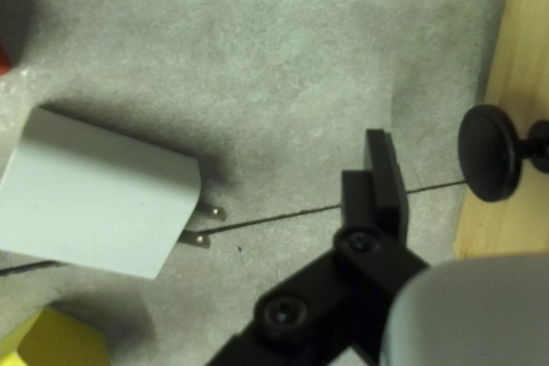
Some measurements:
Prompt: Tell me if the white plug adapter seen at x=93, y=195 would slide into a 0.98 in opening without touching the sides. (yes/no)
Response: No.

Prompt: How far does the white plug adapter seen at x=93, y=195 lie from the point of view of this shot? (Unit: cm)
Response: 15 cm.

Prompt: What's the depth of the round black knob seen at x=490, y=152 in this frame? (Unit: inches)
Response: 6 in.

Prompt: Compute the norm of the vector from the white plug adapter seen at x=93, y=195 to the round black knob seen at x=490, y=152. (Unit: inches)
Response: 5 in.

